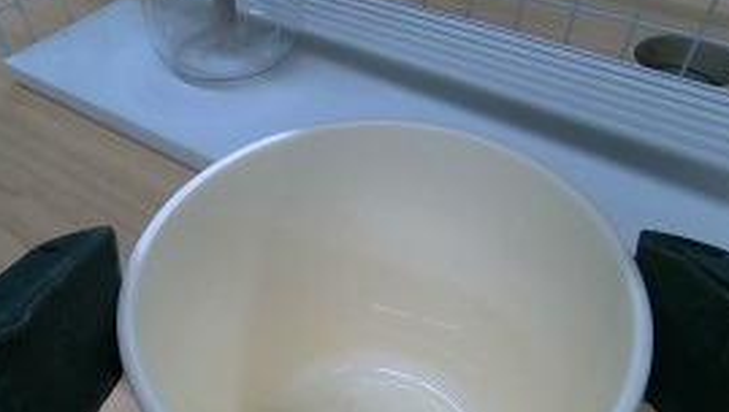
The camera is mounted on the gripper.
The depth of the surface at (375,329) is 15 cm.
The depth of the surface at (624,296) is 9 cm.
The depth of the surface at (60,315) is 7 cm.
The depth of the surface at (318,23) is 30 cm.
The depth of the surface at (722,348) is 8 cm.
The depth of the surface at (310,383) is 15 cm.
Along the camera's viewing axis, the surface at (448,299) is 14 cm out.
